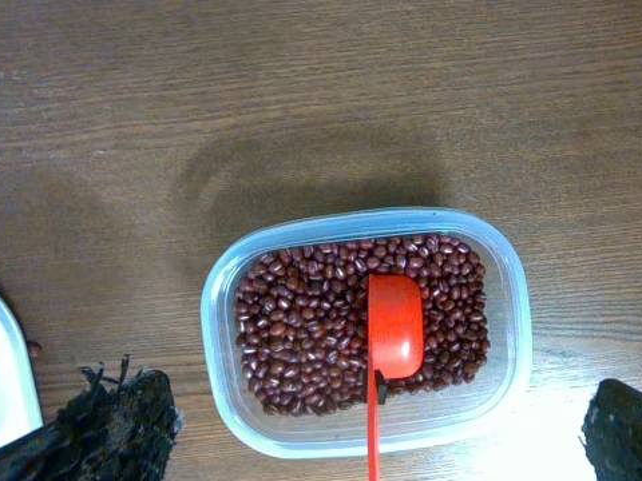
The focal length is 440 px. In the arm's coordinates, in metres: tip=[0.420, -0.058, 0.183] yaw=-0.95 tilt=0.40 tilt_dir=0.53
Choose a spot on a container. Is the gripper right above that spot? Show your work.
Container: at (427, 418)
Going straight down, the gripper lands at: (378, 301)
Gap right in the image ≈ 0.026 m
Gap up in the image ≈ -0.063 m
Image right, in the arm's axes = (cos(yaw), sin(yaw)) = (cos(-0.95), sin(-0.95)) = (0.582, -0.813)
Image up, in the arm's axes = (-sin(yaw), cos(yaw)) = (0.813, 0.582)
Move = gap right × image right + gap up × image up = 0.026 × (0.582, -0.813) + (-0.063) × (0.813, 0.582) = (-0.036, -0.058) m
Target = tip + move = (0.420, -0.058) + (-0.036, -0.058) = (0.384, -0.116) m
Length of the move = √((-0.036)² + (-0.058)²) = 0.068 m
Lined up (within 0.02 m)? 0.068 ≥ 0.02, so no
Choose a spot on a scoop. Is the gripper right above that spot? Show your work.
Scoop: at (395, 314)
Going straight down, the gripper lands at: (378, 301)
Gap right in the image ≈ 0.008 m
Gap up in the image ≈ -0.007 m
Image right, in the arm's axes = (cos(yaw), sin(yaw)) = (cos(-0.95), sin(-0.95)) = (0.582, -0.813)
Image up, in the arm's axes = (-sin(yaw), cos(yaw)) = (0.813, 0.582)
Move = gap right × image right + gap up × image up = 0.008 × (0.582, -0.813) + (-0.007) × (0.813, 0.582) = (-0.001, -0.011) m
Target = tip + move = (0.420, -0.058) + (-0.001, -0.011) = (0.419, -0.069) m
Length of the move = √((-0.001)² + (-0.011)²) = 0.011 m
Lined up (within 0.02 m)? 0.011 < 0.02, so yes
